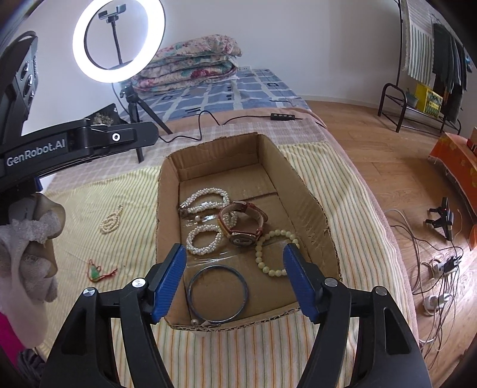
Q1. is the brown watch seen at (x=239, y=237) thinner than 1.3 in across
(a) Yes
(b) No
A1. (b) No

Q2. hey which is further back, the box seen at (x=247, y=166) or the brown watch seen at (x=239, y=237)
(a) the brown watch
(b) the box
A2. (b) the box

